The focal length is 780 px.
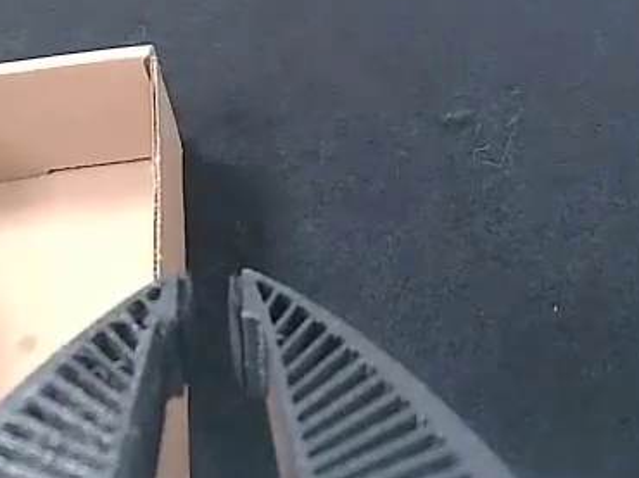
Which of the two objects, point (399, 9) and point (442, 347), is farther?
point (399, 9)

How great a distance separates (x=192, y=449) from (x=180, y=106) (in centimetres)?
13.6

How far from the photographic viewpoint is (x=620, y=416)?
0.739 feet

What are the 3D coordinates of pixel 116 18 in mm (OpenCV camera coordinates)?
(-89, -97, 334)

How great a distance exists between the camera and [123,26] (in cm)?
33.1

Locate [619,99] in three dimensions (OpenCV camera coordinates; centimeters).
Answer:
(10.7, -5.1, 28.8)

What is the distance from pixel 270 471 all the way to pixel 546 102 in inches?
6.46

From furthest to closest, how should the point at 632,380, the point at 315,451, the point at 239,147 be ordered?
the point at 239,147 → the point at 632,380 → the point at 315,451

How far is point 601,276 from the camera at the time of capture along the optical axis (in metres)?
0.249

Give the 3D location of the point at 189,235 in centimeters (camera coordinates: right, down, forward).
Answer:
(-4.5, -0.1, 26.8)

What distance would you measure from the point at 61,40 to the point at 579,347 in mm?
239

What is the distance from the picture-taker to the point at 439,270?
0.254m

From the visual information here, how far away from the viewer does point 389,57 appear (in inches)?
12.13

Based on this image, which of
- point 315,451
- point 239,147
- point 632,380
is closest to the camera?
point 315,451

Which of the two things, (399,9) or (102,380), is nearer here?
(102,380)

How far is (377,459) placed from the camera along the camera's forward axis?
0.314 ft

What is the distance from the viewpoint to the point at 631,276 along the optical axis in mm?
249

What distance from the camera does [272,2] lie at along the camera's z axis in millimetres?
332

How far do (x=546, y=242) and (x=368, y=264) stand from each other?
0.057 m

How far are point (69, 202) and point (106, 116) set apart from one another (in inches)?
1.42

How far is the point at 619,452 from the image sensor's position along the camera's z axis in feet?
0.722

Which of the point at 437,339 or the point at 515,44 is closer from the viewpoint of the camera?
the point at 437,339

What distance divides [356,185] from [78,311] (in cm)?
10.3
